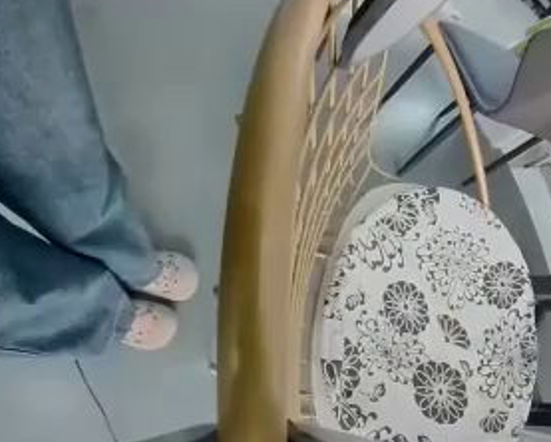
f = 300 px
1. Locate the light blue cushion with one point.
This image doesn't seem to have a light blue cushion in it.
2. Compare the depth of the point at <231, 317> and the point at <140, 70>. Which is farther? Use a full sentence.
Given the point at <231, 317> and the point at <140, 70>, the farther one from the lens is the point at <140, 70>.
